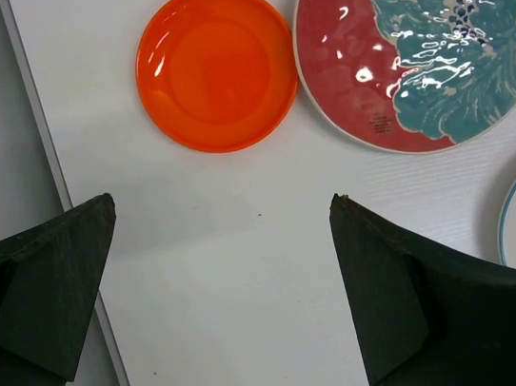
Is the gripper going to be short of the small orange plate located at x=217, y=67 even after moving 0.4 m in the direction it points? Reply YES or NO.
NO

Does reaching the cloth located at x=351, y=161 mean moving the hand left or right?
I can't spot any cloth.

